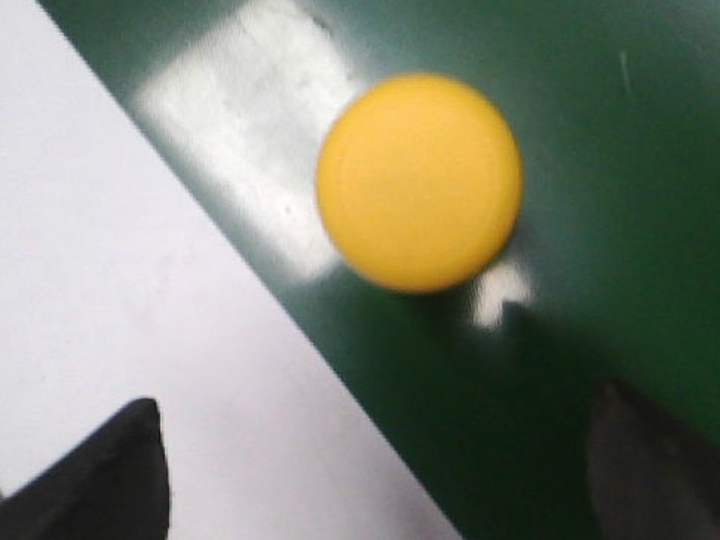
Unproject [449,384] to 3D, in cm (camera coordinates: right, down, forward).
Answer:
(2.4, 3.1, 19.9)

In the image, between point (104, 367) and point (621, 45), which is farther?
point (104, 367)

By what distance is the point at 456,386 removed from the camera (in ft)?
0.651

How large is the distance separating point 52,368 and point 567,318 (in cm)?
19.3

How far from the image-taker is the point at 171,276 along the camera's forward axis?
27.2 centimetres

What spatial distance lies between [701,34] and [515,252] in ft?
0.242

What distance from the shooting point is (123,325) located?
27.6 cm

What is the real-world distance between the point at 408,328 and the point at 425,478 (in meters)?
0.041

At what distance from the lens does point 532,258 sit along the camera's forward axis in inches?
7.65

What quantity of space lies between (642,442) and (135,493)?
0.222ft

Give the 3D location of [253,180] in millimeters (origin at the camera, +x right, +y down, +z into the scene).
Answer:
(-29, -25, 200)

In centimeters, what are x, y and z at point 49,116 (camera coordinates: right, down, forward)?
(-11.5, -5.7, 27.4)

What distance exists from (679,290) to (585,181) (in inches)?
1.47

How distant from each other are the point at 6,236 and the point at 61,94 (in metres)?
0.057

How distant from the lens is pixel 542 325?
7.66 inches

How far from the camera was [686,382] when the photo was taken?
7.49 inches

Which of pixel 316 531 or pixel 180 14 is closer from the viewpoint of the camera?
pixel 180 14

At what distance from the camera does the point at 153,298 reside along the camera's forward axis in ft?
0.898

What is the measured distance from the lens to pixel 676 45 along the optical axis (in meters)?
0.187

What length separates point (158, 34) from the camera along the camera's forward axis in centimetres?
20.0

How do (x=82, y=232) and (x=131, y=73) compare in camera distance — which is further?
(x=82, y=232)
